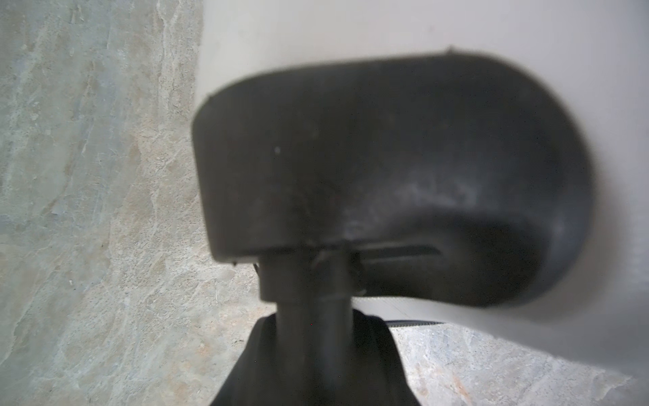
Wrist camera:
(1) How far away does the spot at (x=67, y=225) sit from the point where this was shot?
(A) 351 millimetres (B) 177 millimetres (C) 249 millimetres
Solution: (C) 249 millimetres
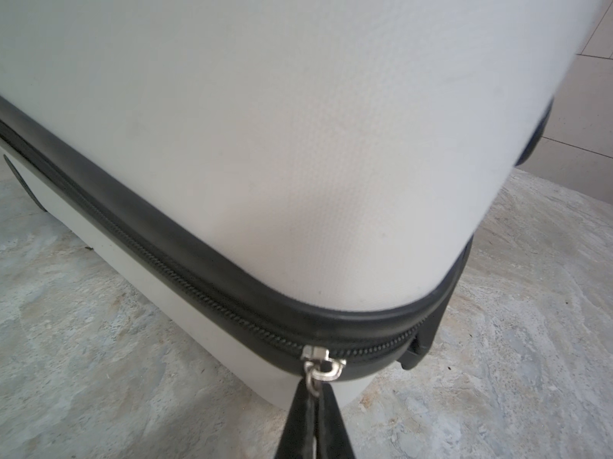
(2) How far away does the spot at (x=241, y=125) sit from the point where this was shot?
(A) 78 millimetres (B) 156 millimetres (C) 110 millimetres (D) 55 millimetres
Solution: (D) 55 millimetres
